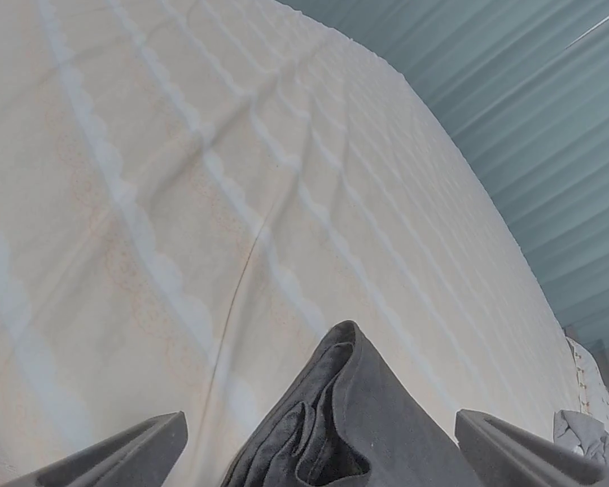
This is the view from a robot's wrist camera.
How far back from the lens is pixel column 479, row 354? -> Looks like 33.7 centimetres.
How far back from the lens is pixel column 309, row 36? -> Looks like 56.0 centimetres.
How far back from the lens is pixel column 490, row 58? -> Looks like 116.8 centimetres.
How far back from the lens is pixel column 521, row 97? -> Looks like 114.3 centimetres.
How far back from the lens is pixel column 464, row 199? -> Looks like 68.5 centimetres.
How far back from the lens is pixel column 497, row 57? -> Looks like 114.5 centimetres.
